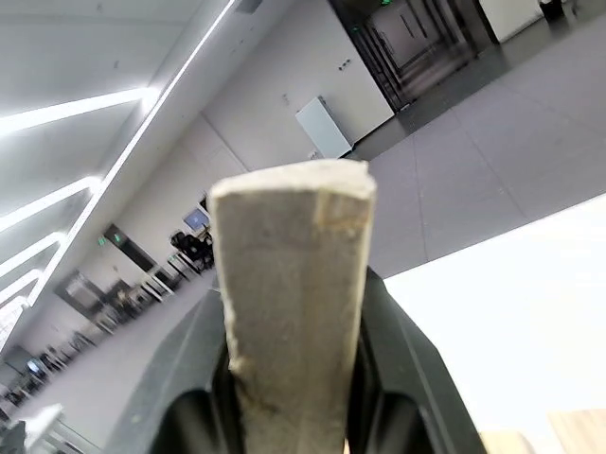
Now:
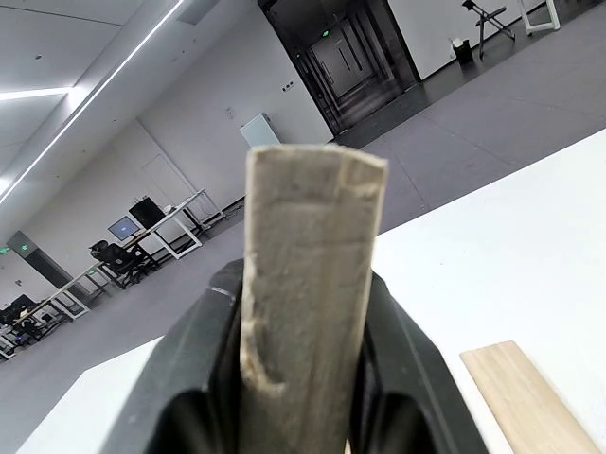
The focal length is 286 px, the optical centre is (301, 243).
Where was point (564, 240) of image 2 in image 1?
out of view
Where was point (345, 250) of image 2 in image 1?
moved
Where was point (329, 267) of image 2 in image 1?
moved
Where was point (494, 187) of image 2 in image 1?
[598, 215]
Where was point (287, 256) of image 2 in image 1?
moved
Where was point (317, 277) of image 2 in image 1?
moved
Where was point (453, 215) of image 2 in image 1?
[545, 246]
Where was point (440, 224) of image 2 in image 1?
[530, 256]
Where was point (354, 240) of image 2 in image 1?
moved
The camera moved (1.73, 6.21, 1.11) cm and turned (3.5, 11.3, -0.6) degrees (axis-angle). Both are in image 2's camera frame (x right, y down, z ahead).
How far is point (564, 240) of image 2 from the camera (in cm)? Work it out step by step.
Same point in image 1: out of view, so can't triangulate
Depth ≈ 24.4 cm
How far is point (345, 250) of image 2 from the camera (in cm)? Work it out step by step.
Same point in image 1: it moved, so can't triangulate
Depth ≈ 5.8 cm
